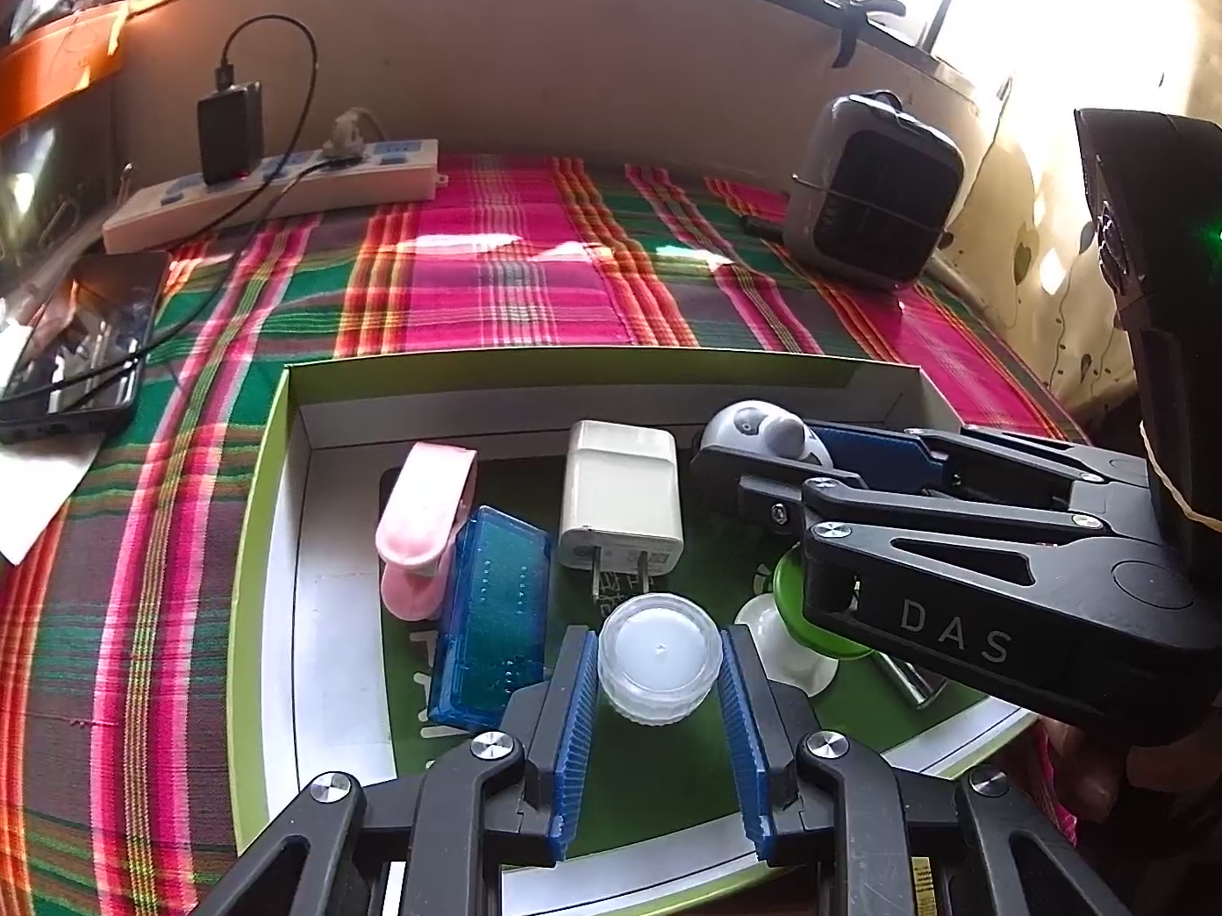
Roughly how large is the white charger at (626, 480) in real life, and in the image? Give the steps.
Real size ≈ 4.4 cm
Edges: (618, 572), (632, 426)
Size in the image = sqrt((632 - 618)^2 + (572 - 426)^2) = 147 px
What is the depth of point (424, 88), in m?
0.33
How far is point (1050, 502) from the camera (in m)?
0.12
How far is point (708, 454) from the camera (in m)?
0.15
